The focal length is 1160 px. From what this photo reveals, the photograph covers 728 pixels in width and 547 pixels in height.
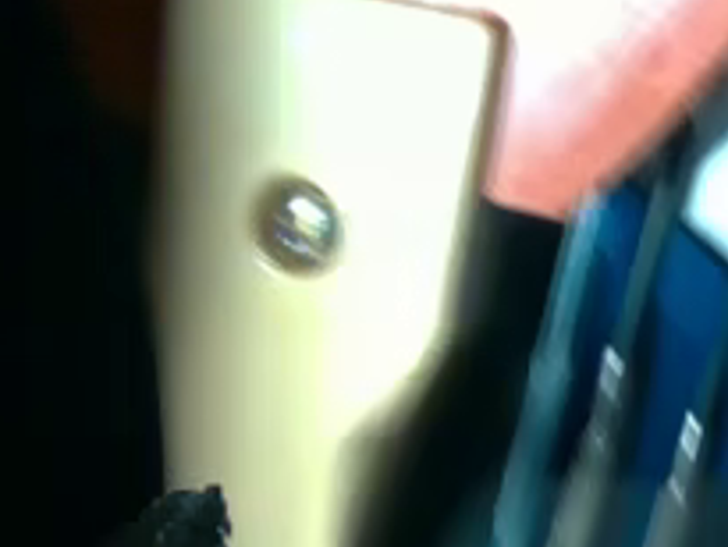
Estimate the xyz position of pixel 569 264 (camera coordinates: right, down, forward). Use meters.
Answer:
(0.025, -0.001, 0.138)

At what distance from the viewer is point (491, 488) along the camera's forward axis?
146 millimetres

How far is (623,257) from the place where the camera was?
13.7 centimetres

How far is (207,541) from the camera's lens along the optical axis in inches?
3.54

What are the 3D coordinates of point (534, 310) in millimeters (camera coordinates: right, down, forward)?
(21, 4, 140)

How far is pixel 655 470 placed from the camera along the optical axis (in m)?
0.144

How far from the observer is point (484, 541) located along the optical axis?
0.487 ft

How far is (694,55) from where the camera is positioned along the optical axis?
100 mm

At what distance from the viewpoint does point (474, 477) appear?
0.480ft

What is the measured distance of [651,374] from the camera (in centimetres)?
14.0

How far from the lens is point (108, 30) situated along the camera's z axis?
0.399 feet
